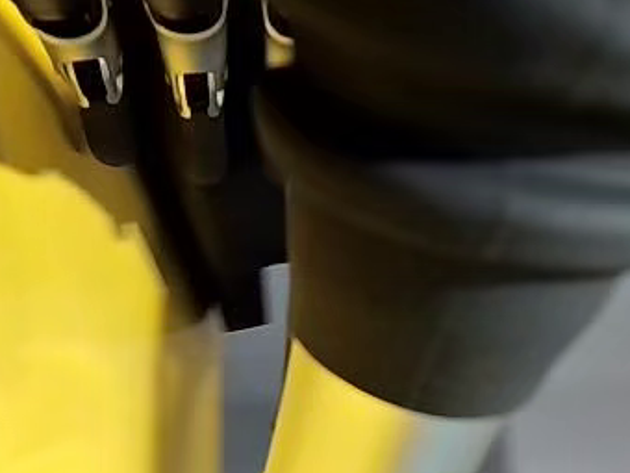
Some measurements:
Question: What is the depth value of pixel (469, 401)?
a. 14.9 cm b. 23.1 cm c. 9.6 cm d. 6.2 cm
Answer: d. 6.2 cm

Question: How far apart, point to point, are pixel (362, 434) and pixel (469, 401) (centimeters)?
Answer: 1.3 cm

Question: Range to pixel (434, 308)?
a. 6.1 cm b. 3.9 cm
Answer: a. 6.1 cm

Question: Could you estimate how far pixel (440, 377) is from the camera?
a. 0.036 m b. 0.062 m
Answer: b. 0.062 m

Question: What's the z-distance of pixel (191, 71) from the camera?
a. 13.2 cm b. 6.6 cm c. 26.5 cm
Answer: a. 13.2 cm

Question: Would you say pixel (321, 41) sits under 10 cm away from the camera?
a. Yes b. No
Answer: a. Yes

